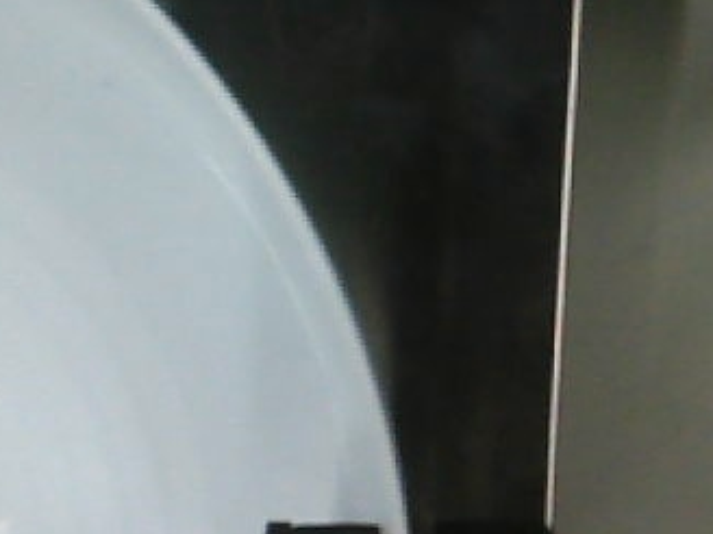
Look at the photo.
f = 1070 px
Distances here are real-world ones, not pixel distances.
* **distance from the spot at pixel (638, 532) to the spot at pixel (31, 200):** 0.996 metres
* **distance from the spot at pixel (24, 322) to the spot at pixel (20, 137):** 0.026 metres
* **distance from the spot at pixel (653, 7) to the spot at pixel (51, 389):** 0.963 metres
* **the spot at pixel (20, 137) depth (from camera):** 0.154 metres
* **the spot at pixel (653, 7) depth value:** 1.023 metres
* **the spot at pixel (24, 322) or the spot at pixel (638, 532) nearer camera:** the spot at pixel (24, 322)
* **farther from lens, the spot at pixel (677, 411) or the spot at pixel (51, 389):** the spot at pixel (677, 411)
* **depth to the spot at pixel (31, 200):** 0.155 metres
